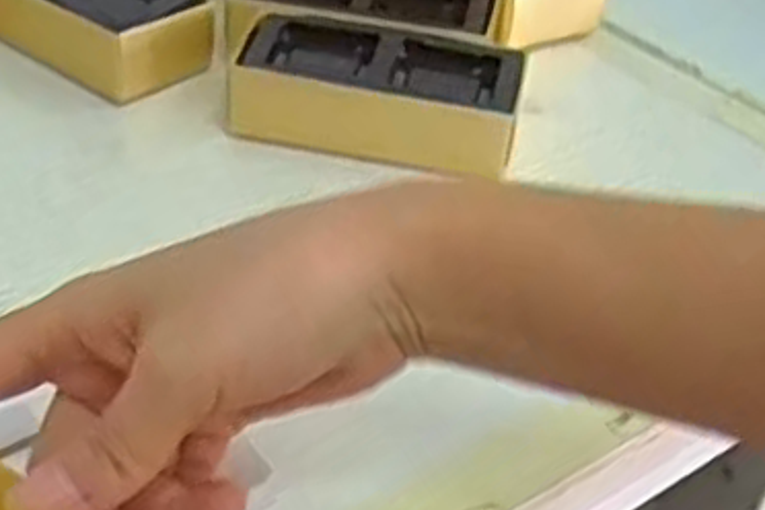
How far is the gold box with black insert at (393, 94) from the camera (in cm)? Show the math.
Edges: (227, 68), (516, 118)
Real span ≈ 11.8 cm
Span in pixels = √((516 - 227)² + (118 - 68)²) = 293 px
Focal length ≈ 1200 px
Distance from the camera = focal length × real span / span in pixels = 1200 × 11.8 / 293 = 48.3 cm
